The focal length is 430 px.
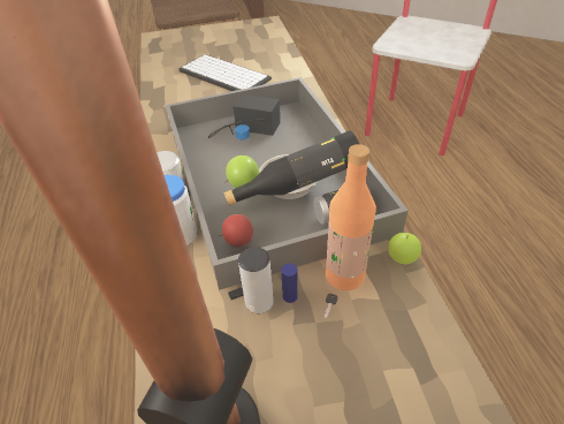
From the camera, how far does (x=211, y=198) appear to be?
102.3 cm

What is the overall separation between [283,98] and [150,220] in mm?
1057

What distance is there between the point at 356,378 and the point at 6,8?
26.51 inches

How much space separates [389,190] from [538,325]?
0.92 meters

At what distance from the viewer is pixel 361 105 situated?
2.46 metres

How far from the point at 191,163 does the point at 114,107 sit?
0.89 meters

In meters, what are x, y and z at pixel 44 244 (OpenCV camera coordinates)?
(-0.982, 0.135, 1.779)

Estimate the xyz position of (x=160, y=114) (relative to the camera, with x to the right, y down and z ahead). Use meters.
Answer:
(-0.365, -0.292, 1.302)

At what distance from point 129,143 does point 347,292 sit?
24.94 inches

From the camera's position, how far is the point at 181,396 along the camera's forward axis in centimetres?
46.6

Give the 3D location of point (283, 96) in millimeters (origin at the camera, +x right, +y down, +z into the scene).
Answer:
(4, -342, 1290)

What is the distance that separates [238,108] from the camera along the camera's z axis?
1.17 meters

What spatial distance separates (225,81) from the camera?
4.592ft

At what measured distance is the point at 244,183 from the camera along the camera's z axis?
0.95 metres

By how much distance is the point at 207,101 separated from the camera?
122.0 centimetres

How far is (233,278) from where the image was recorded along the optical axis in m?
0.83

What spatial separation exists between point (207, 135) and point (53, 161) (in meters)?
0.98

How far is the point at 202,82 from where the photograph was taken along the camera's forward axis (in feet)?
4.71
